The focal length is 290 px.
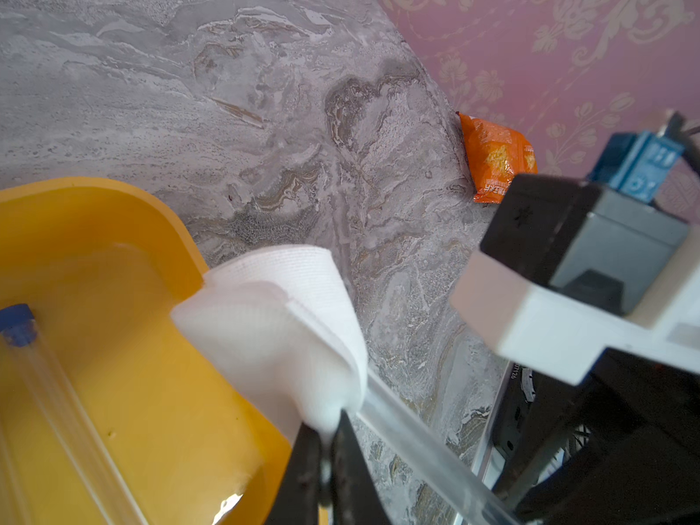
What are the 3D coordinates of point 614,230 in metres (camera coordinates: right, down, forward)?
(0.059, -0.007, 0.071)

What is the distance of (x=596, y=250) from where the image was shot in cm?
7.2

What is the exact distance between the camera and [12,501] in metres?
0.14

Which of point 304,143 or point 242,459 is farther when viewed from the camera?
point 304,143

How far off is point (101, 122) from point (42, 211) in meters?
0.11

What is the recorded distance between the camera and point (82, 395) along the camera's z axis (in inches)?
6.52

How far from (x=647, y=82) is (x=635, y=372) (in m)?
0.48

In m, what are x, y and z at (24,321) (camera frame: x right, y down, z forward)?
(-0.187, 0.032, 0.154)

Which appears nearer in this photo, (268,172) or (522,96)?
(268,172)

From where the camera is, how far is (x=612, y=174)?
0.08m

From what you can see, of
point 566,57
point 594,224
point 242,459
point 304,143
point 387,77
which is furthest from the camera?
point 566,57

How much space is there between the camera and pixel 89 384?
0.555 feet

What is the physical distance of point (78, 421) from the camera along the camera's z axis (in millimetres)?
163

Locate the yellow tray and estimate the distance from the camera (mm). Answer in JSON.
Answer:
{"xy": [47, 191], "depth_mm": 133}

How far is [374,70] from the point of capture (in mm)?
396

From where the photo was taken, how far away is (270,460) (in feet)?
0.68

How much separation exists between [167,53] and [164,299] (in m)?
0.21

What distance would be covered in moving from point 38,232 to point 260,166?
16.6 cm
